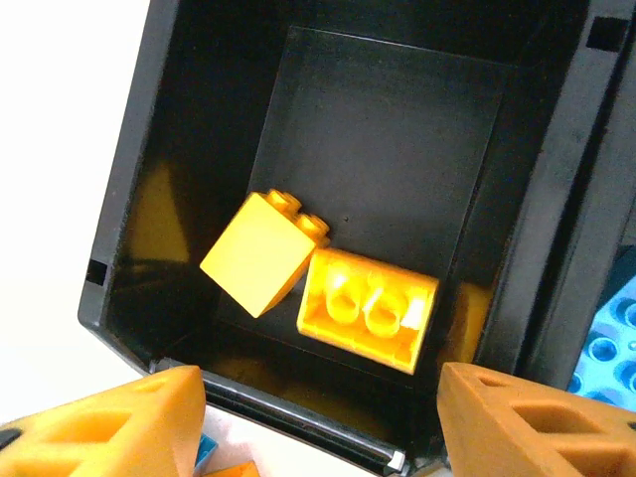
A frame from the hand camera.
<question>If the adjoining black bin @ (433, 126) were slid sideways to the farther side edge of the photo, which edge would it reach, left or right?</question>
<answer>left</answer>
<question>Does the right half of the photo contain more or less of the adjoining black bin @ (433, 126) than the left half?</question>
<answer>more</answer>
